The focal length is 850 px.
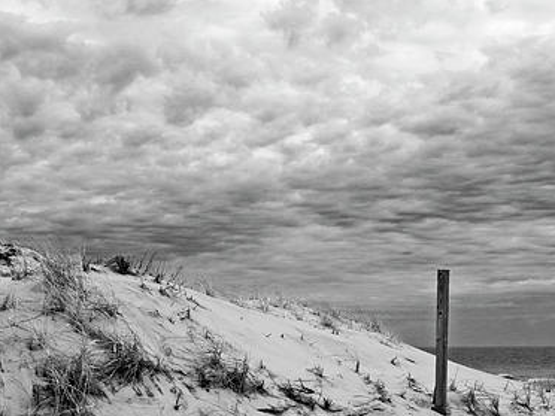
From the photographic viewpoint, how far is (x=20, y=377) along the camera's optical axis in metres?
9.73

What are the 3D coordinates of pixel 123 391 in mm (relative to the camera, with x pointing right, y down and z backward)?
(-1763, 2120, -10242)

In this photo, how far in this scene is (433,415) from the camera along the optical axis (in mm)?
13023

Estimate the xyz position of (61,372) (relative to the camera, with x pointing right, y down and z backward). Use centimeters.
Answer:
(-233, 178, -970)

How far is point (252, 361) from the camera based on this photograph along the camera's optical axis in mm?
12611

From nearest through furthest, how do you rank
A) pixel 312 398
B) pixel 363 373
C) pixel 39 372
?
pixel 39 372 → pixel 312 398 → pixel 363 373

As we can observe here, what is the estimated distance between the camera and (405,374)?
49.6ft

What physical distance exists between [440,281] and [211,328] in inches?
142

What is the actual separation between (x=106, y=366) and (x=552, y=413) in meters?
8.85

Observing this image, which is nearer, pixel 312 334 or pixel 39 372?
pixel 39 372

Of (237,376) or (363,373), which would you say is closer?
(237,376)

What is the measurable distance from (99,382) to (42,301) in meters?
1.61

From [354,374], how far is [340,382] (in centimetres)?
70

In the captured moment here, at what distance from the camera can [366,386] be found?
44.2 ft

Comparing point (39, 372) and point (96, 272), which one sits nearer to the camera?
point (39, 372)

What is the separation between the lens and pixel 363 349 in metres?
16.1

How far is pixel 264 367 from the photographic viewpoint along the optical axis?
12.5 metres

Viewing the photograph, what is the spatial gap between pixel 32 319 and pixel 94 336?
30.0 inches

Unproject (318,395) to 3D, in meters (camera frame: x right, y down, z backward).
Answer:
(0.61, 2.67, -12.30)

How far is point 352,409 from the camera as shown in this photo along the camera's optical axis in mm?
12235

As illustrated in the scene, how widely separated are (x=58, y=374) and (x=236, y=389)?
2.63 meters

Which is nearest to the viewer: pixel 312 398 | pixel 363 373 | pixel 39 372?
pixel 39 372

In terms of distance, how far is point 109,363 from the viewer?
1043 cm
